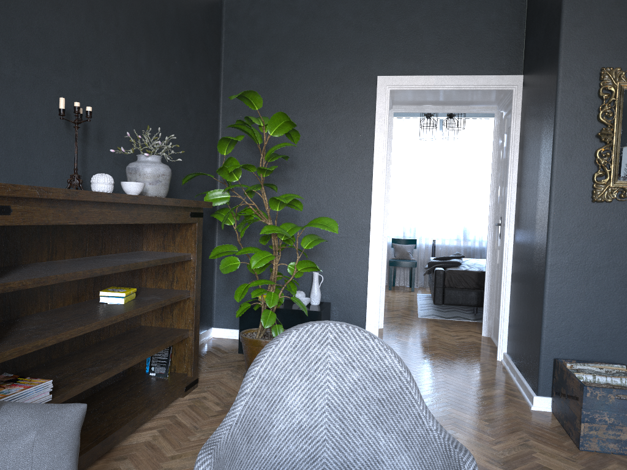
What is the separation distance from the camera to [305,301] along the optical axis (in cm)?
427

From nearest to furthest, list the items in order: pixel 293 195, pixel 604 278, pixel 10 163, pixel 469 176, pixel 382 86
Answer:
pixel 10 163 < pixel 604 278 < pixel 293 195 < pixel 382 86 < pixel 469 176

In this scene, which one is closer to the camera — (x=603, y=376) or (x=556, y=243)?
(x=603, y=376)

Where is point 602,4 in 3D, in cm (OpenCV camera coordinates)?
(166, -138, 312)

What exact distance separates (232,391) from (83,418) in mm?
1985

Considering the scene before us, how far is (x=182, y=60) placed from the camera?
156 inches

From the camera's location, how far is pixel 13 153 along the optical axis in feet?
7.68

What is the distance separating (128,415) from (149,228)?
120cm

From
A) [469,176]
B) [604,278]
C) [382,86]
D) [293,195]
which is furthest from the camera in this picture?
[469,176]

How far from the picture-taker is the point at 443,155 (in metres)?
8.83

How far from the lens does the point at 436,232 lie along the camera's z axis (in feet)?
29.2

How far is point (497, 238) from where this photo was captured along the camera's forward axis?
5183mm

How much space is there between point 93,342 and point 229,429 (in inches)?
75.0

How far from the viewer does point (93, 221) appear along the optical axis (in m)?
2.22

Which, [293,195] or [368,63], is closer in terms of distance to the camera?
[293,195]

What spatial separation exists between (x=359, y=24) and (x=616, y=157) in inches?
92.4

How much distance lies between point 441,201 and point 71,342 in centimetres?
705

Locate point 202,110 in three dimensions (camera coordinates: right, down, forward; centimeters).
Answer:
(-89, -107, 436)

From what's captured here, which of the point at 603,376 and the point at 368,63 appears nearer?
the point at 603,376

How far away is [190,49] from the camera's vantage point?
409cm

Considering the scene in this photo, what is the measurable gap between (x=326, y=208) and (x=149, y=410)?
236 centimetres

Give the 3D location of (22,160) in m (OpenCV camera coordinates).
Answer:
(-1.28, -0.37, 2.40)

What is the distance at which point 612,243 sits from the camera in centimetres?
317
